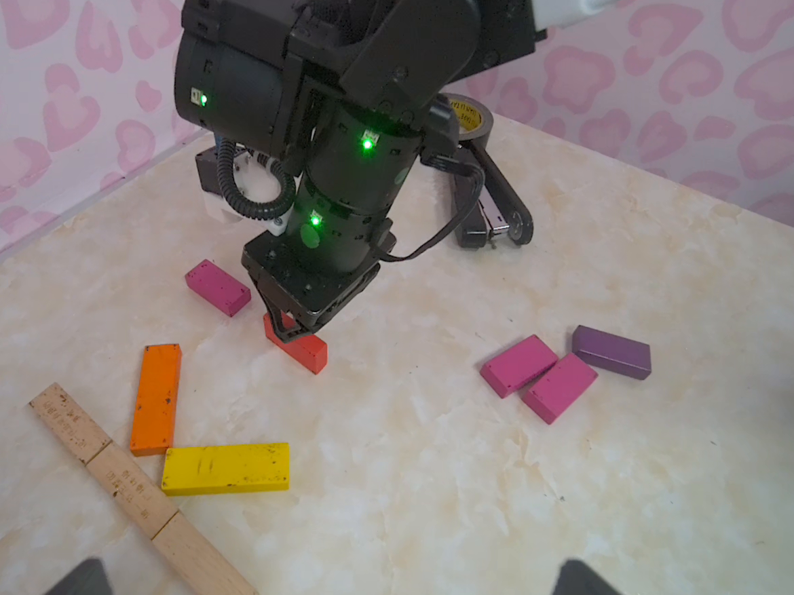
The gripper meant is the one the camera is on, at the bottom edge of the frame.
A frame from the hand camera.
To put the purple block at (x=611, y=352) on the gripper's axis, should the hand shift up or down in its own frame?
down
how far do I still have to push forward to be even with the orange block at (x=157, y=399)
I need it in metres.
0.236 metres
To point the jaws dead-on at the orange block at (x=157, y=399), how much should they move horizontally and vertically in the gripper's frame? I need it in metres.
left 0.138 metres, down 0.126 metres
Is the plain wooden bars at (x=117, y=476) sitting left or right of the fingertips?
left
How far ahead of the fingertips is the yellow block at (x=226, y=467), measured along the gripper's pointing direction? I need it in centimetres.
18.9 centimetres
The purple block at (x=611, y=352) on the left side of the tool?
no
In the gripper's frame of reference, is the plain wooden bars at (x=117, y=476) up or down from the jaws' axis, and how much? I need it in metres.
down 0.151 metres
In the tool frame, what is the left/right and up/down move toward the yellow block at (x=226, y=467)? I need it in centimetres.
left 7.6 centimetres, down 14.8 centimetres
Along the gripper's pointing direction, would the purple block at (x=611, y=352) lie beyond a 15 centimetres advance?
yes
